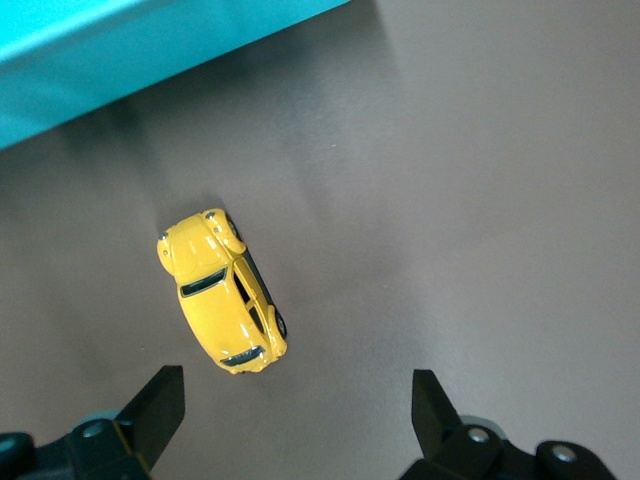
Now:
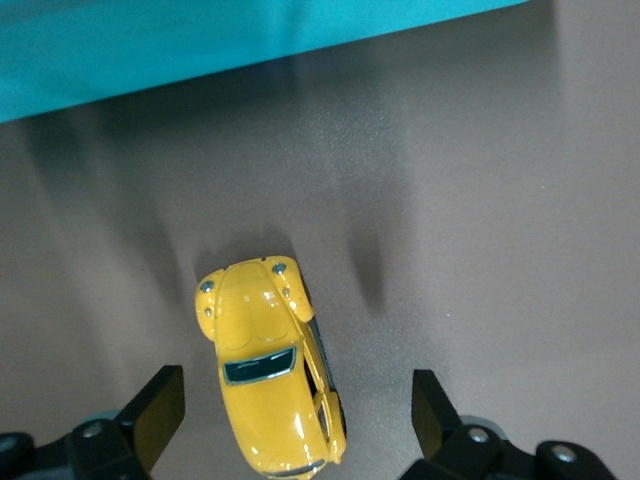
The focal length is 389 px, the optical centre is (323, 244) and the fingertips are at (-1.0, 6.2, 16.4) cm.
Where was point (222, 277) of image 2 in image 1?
[173, 228]
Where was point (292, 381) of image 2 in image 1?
[225, 289]
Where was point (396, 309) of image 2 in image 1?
[307, 238]
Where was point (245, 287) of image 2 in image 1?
[188, 231]
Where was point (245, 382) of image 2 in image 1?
[193, 294]
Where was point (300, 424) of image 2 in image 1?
[236, 319]
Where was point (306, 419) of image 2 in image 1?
[241, 316]
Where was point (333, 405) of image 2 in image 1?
[269, 312]
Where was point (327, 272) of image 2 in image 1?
[252, 216]
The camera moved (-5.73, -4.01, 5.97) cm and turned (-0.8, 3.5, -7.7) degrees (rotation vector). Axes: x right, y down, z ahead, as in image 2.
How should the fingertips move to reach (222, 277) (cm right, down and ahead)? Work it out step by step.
In image 1: (173, 228)
Lens distortion: small
Without the rotation = (173, 228) rotated by (0.8, -3.5, 7.7) degrees = (149, 200)
Shift in y = 200 − 277 = -77 px
Pixels from centre = 200 − 244 = -44 px
Depth = (focal length × move down − pixels from centre × move ahead) / shift = (389 × (-4.01) − (-44) × 5.97) / (-77) = (-1559.89 − (-262.68)) / (-77) = -1297.21 / (-77) = 16.8 cm
Right of the camera = (x − centre x) × depth / focal length = (222 − 323) × 16.8 / 389 = -4.4 cm
Down from the camera = (y − centre y) × depth / focal length = (277 − 244) × 16.8 / 389 = 1.4 cm
Offset = (right, down, depth) − fingertips = (-4.4, 1.4, 16.8) − (-1.0, 6.2, 16.4) = (-3.4, -4.8, 0.4) cm
If I closed now, would that point be between the fingertips? no
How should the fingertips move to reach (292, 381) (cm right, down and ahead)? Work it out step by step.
In image 1: (225, 289)
Lens distortion: small
Without the rotation = (225, 289) rotated by (0.8, -3.5, 7.7) degrees = (195, 269)
Shift in y = 269 − 381 = -112 px
Pixels from centre = 269 − 244 = 25 px
Depth = (focal length × move down − pixels from centre × move ahead) / shift = (389 × (-4.01) − 25 × 5.97) / (-112) = (-1559.89 − 149.25) / (-112) = -1709.14 / (-112) = 15.3 cm
Right of the camera = (x − centre x) × depth / focal length = (292 − 323) × 15.3 / 389 = -1.2 cm
Down from the camera = (y − centre y) × depth / focal length = (381 − 244) × 15.3 / 389 = 5.4 cm
Offset = (right, down, depth) − fingertips = (-1.2, 5.4, 15.3) − (-1.0, 6.2, 16.4) = (-0.2, -0.8, -1.1) cm
If I closed now, would that point be between the fingertips? yes
